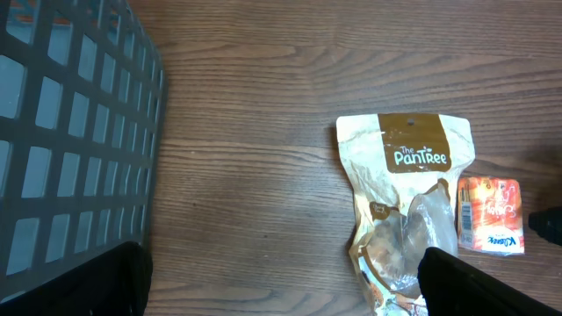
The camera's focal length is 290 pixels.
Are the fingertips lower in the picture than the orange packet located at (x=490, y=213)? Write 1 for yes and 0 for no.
1

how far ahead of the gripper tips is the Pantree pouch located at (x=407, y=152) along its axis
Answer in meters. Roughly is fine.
0.18 m

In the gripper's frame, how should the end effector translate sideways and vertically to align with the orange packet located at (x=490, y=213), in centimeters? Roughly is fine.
right by 21 cm, then down by 11 cm

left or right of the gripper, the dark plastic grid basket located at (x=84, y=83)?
left

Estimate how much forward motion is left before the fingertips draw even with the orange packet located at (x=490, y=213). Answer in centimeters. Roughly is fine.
17 cm

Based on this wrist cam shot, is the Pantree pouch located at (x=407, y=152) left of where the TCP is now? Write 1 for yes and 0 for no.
0

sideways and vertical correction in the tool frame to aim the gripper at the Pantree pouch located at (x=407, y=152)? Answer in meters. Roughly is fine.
right by 0.12 m, then down by 0.05 m

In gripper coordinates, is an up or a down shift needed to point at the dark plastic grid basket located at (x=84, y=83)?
up

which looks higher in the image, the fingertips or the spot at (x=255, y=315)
the fingertips

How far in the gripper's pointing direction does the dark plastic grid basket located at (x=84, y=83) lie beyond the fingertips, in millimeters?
107 mm

